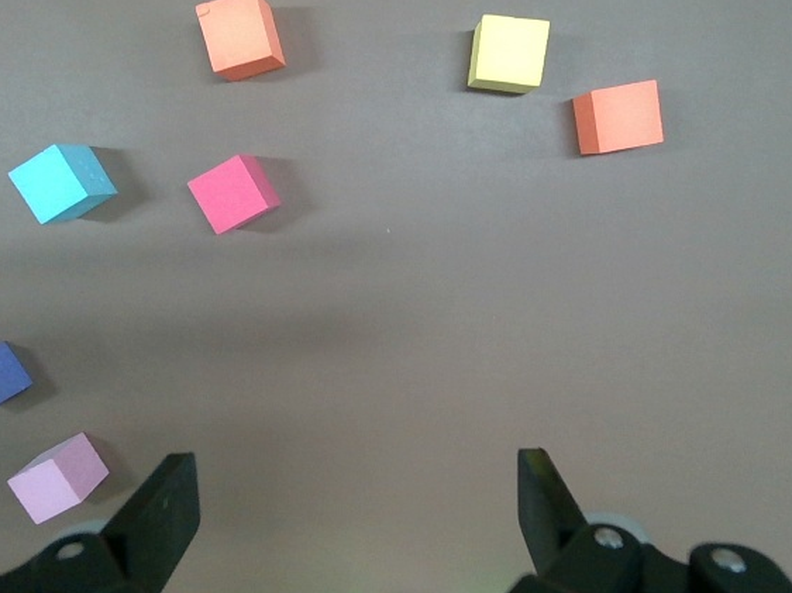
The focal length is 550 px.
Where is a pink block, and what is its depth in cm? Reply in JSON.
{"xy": [61, 478], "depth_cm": 57.9}
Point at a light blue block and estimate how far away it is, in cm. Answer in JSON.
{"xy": [64, 182], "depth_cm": 53.5}
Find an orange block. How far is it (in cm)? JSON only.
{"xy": [237, 23], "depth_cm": 50.7}
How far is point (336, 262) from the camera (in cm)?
60.1
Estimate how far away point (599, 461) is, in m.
0.630
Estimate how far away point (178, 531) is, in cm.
13.6
